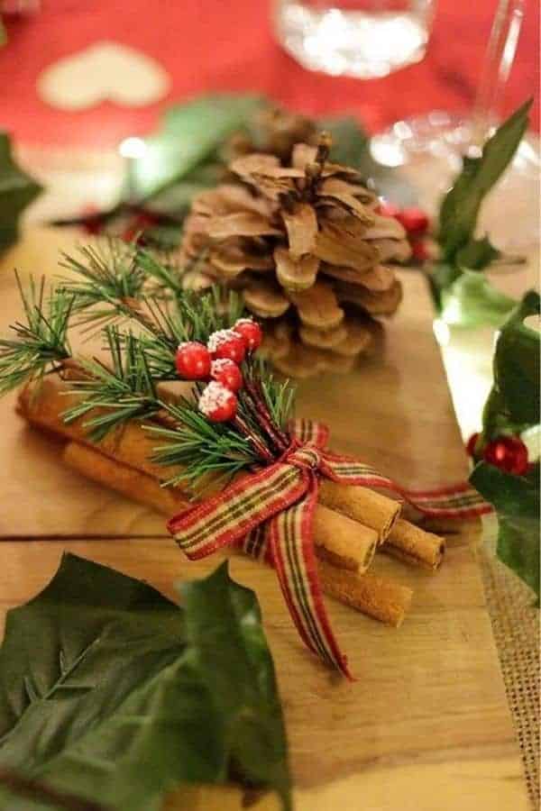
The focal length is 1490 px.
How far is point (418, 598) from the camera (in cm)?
31.5
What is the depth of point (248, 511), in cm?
29.5
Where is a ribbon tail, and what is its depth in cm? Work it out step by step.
Pixel: (303, 578)
Edges: (287, 510), (348, 678)
Size in the image = √((348 − 287)² + (678 − 510)²) = 179 px
Physical size ≈ 3.5 cm
Depth = focal length × physical size ÷ size in the image = 1490 × 3.5 ÷ 179 = 29.1 cm
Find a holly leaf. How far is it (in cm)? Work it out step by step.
Pixel: (478, 182)
Edges: (444, 258), (530, 99)
Size in the image = √((530 − 444)² + (258 − 99)²) = 181 px
Physical size ≈ 4.4 cm
Depth = focal length × physical size ÷ size in the image = 1490 × 4.4 ÷ 181 = 36.2 cm
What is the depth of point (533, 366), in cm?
31.4
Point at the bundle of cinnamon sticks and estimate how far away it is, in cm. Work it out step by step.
Pixel: (334, 510)
Edges: (17, 409), (435, 568)
Size in the image = √((435 − 17)² + (568 − 409)²) = 447 px
Physical size ≈ 9.4 cm
Depth = focal length × physical size ÷ size in the image = 1490 × 9.4 ÷ 447 = 31.3 cm
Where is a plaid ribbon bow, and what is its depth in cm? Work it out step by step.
Pixel: (287, 523)
Edges: (178, 544), (476, 493)
Size in the image = √((476 − 178)² + (544 − 493)²) = 302 px
Physical size ≈ 6.0 cm
Depth = focal length × physical size ÷ size in the image = 1490 × 6.0 ÷ 302 = 29.6 cm
